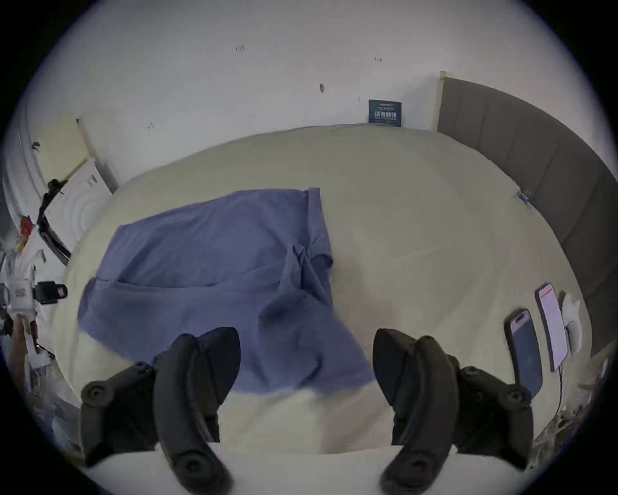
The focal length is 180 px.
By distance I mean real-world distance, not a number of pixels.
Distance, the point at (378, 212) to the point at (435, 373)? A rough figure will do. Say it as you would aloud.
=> Twenty-seven centimetres.
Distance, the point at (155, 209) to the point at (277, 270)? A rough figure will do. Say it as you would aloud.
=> Fifty centimetres.
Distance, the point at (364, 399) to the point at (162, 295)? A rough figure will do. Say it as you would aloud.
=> Thirty-one centimetres.
